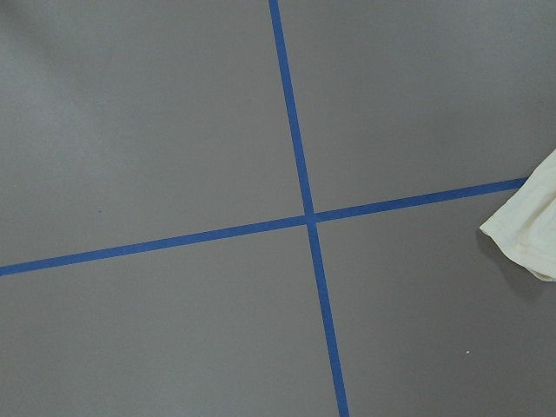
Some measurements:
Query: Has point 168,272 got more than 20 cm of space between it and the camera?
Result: Yes
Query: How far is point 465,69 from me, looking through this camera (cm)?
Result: Roughly 42.7 cm.
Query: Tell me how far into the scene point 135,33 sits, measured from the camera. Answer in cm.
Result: 45.9 cm or so.
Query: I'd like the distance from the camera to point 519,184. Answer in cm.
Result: It's roughly 41.3 cm from the lens.
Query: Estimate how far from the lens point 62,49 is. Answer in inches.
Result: Approximately 18.3 in.
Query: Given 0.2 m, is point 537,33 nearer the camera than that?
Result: No
